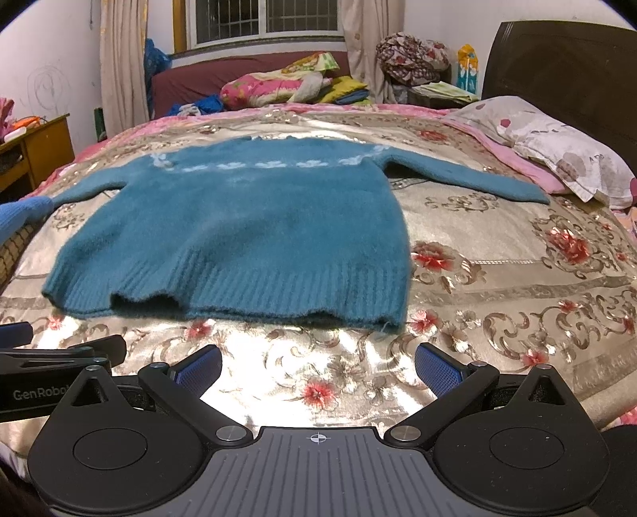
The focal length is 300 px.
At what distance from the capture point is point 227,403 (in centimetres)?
17.5

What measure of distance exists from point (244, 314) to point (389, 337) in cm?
11.4

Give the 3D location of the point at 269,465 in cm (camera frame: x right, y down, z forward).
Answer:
(-0.9, 3.6, 4.8)

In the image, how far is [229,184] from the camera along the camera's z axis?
1.286 ft

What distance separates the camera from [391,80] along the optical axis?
1794 millimetres

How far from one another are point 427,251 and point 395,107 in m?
1.218

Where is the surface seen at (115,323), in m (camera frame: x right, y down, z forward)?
(-0.181, 0.041, 0.219)

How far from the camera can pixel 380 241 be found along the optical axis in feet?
0.945

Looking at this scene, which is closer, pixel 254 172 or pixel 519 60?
pixel 254 172

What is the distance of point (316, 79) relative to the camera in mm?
1564

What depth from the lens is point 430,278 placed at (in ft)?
0.890

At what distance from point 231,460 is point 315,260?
227 millimetres

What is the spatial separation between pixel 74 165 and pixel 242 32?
2.020 meters

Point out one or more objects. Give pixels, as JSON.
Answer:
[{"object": "dark wooden headboard", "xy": [565, 68]}]

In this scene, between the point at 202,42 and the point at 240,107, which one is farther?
the point at 202,42

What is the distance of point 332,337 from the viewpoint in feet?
0.715

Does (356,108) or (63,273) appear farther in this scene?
(356,108)

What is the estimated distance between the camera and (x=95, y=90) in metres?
1.592
